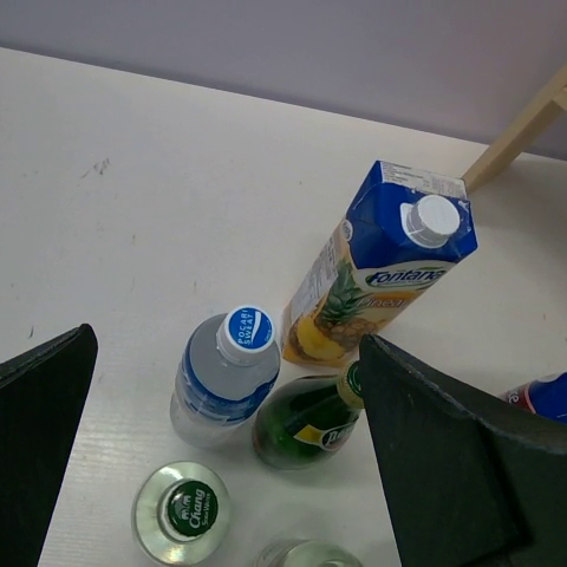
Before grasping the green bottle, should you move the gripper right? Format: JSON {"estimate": true}
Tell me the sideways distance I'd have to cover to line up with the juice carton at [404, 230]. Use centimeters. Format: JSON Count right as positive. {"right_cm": 10.5}
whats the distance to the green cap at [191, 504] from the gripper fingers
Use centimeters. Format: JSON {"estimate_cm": 13.6}
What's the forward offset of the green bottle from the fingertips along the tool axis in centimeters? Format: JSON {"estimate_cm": 5.4}
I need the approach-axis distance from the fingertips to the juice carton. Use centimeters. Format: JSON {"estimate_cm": 13.1}
